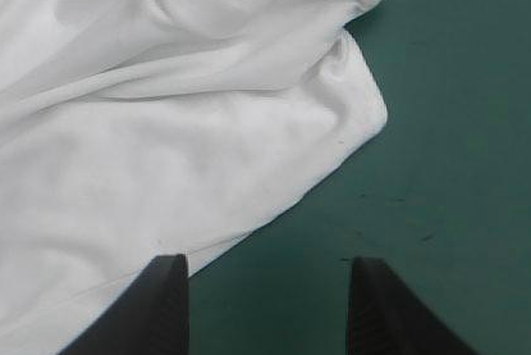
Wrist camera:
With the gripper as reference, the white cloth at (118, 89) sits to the left.
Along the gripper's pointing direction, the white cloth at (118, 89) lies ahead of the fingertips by 22.0 cm.
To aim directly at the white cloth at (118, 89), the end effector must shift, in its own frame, down.
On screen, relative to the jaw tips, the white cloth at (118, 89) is higher.
